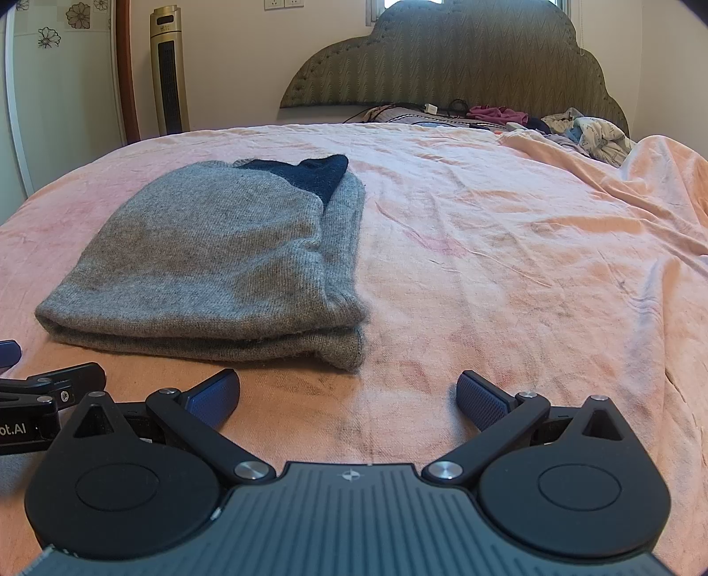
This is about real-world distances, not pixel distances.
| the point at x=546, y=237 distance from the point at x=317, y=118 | 1305 mm |
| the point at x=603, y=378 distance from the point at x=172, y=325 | 219 mm |
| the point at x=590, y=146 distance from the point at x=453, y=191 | 1012 mm |
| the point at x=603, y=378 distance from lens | 130 mm |
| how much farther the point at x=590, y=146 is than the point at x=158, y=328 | 712 mm |
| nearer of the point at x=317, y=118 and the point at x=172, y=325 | the point at x=172, y=325 |
